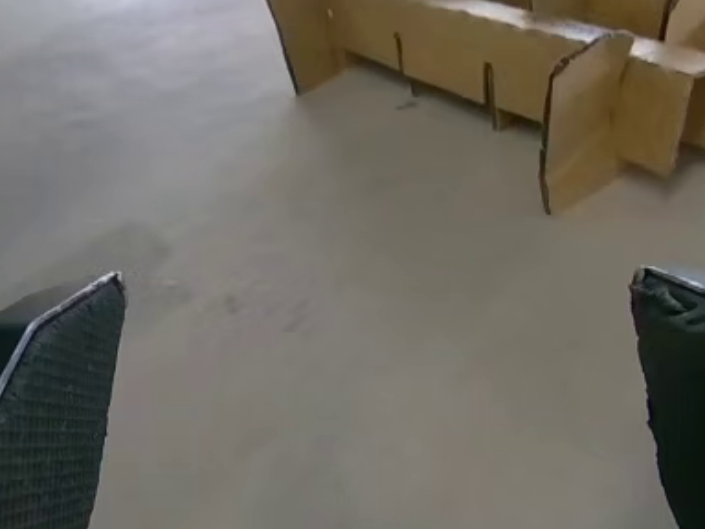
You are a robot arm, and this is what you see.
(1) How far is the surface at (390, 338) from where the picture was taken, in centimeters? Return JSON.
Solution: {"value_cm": 19.0}
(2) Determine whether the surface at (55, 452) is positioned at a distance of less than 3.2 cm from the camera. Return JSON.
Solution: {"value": false}
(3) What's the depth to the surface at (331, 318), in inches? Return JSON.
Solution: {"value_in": 7.9}
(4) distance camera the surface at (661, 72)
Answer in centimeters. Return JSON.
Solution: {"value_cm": 19.5}
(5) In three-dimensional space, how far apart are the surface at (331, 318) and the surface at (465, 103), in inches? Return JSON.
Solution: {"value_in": 4.6}
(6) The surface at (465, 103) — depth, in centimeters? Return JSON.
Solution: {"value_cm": 27.4}
